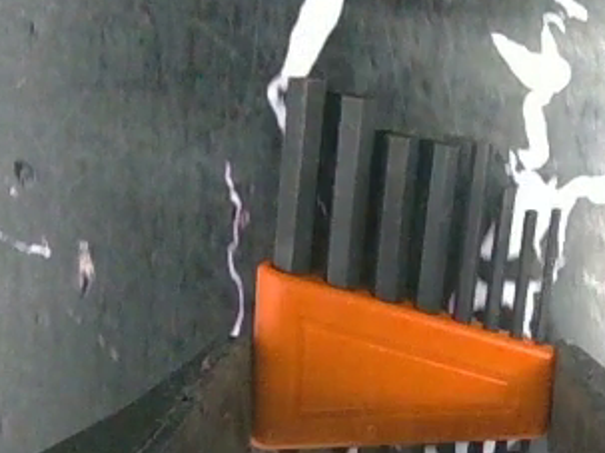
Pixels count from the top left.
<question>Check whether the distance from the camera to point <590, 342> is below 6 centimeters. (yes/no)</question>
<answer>no</answer>
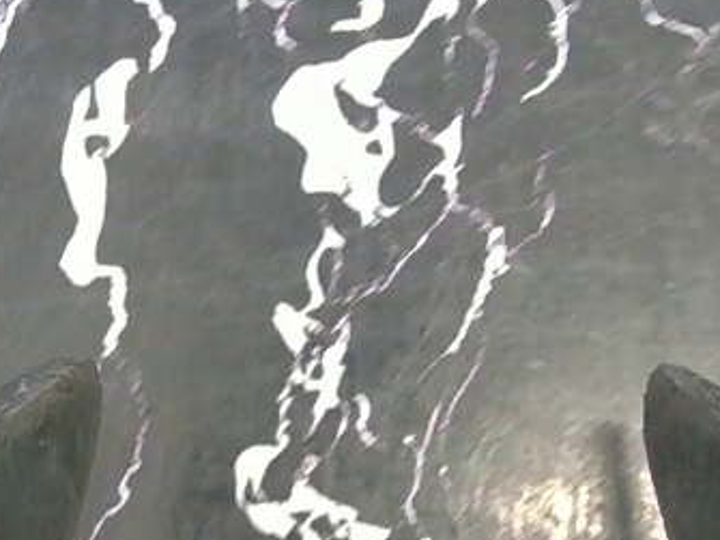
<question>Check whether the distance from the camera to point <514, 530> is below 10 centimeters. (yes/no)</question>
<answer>no</answer>
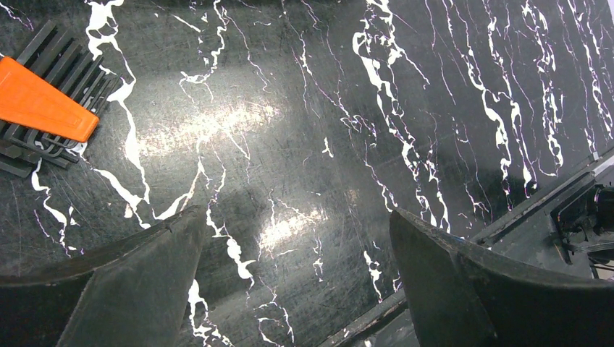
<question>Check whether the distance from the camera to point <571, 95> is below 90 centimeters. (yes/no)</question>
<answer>yes</answer>
